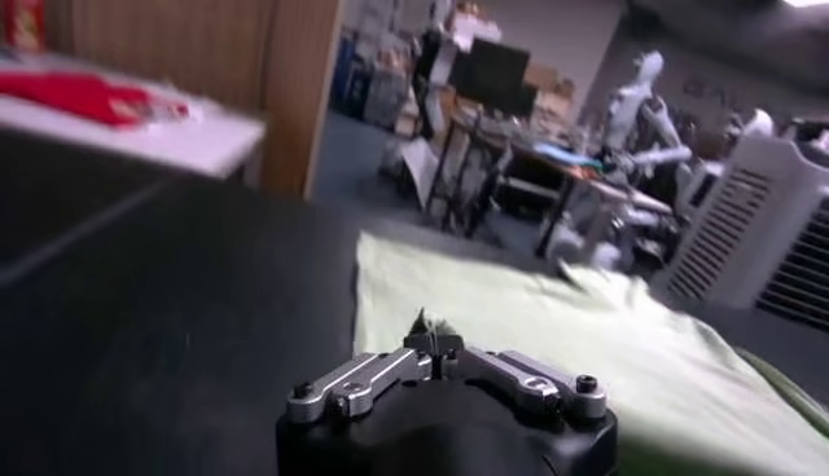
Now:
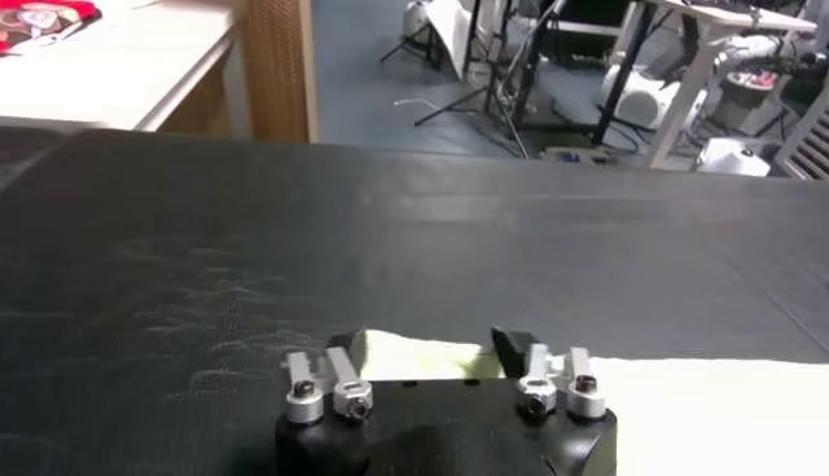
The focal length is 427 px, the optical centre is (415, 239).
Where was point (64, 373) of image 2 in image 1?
[208, 257]
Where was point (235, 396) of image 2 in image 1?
[282, 279]
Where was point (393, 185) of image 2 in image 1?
[361, 228]
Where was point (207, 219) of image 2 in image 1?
[265, 221]
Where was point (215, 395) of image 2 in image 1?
[273, 277]
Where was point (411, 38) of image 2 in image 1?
[386, 170]
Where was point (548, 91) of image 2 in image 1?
[494, 230]
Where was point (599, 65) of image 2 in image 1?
[539, 218]
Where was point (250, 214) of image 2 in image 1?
[286, 224]
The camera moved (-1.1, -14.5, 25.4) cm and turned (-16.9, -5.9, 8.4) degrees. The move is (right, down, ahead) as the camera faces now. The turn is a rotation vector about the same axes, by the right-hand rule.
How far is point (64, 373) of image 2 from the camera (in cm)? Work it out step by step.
Match in image 1: (208, 257)
Lens distortion: small
Corrected for the turn = (208, 257) rotated by (16.9, 5.9, -8.4) degrees = (252, 158)
Parallax in y = 158 - 373 = -215 px
Pixels from centre = 158 - 239 = -81 px
Depth = (focal length * move down - pixels from centre * move ahead) / parallax = (427 * (-14.5) - (-81) * 25.4) / (-215) = (-6191.5 - (-2057.4)) / (-215) = -4134.1 / (-215) = 19.2 cm
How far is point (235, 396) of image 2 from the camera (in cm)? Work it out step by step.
Match in image 1: (282, 279)
Lens distortion: small
Corrected for the turn = (282, 279) rotated by (16.9, 5.9, -8.4) degrees = (326, 168)
Parallax in y = 168 - 396 = -228 px
Pixels from centre = 168 - 239 = -71 px
Depth = (focal length * move down - pixels from centre * move ahead) / parallax = (427 * (-14.5) - (-71) * 25.4) / (-228) = (-6191.5 - (-1803.4)) / (-228) = -4388.1 / (-228) = 19.2 cm
